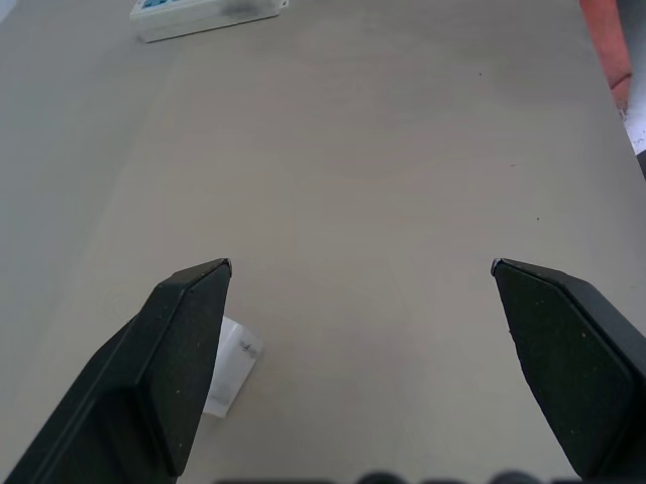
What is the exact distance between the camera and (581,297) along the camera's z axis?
0.07 meters

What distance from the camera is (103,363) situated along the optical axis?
6.0cm

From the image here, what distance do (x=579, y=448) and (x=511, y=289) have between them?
0.116 ft

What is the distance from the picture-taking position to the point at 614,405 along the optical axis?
0.06 m

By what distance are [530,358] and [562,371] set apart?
0.01 metres

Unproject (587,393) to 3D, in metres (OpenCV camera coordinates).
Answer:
(0.045, 0.026, 0.067)

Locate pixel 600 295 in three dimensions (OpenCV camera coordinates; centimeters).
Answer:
(5.1, 1.0, 7.3)

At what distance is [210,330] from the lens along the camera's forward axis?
0.287ft

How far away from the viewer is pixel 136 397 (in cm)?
5.8

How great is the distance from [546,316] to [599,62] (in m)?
0.29

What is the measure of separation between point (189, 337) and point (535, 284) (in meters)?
0.07

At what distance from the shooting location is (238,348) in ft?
0.66

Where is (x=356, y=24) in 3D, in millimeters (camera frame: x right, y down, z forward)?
(32, -209, 375)

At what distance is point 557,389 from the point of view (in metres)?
0.08

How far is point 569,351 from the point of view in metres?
0.07

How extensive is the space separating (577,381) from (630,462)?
0.043ft

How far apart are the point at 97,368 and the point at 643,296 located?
22.4 cm

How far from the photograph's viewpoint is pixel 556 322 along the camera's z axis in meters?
0.07
